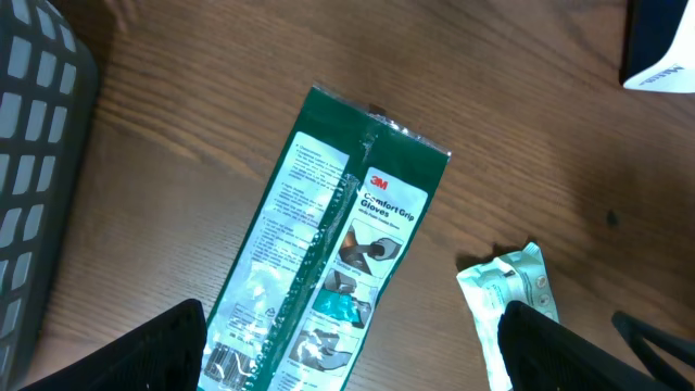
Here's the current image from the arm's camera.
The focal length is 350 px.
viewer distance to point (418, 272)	0.329 metres
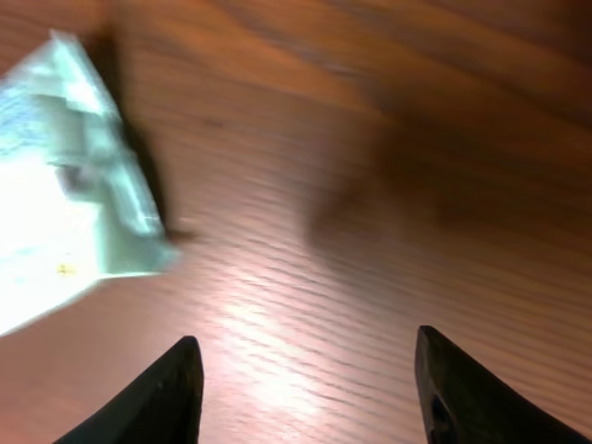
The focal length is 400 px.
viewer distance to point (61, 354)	0.168 metres
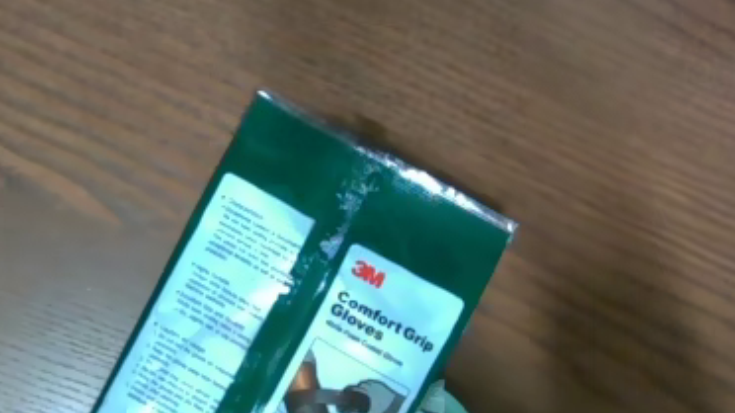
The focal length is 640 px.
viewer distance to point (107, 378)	0.298 metres
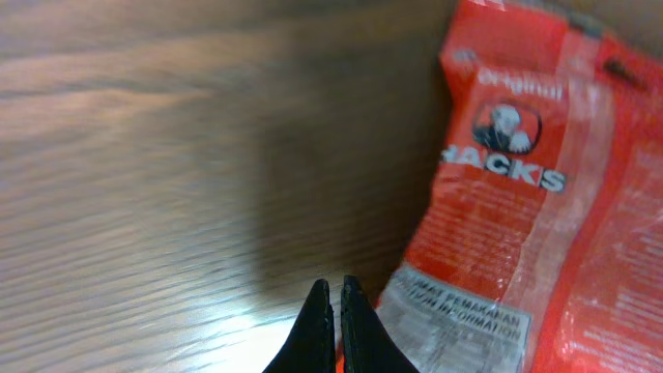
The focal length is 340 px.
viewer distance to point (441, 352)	0.089 metres
